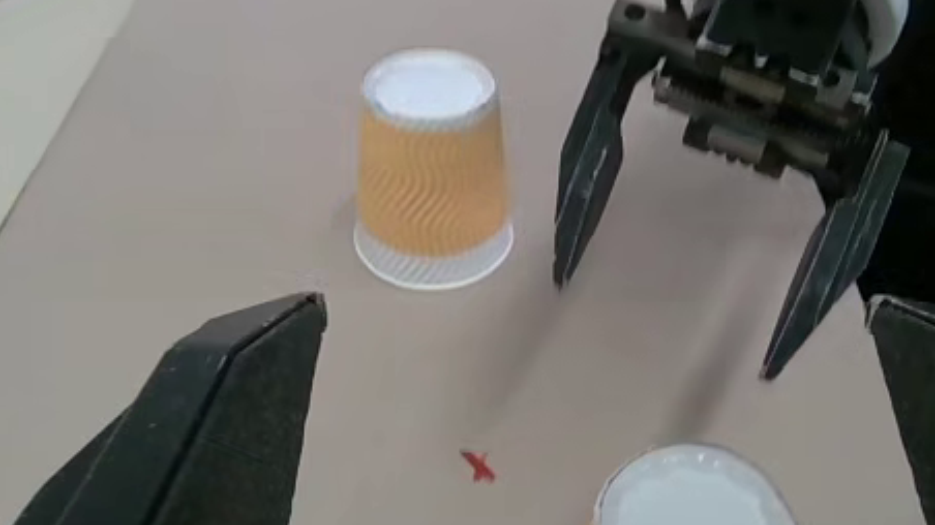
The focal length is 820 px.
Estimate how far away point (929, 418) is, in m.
0.09
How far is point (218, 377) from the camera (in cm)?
7.2
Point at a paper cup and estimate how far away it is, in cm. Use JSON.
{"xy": [433, 228], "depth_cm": 32.3}
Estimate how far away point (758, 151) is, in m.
0.25
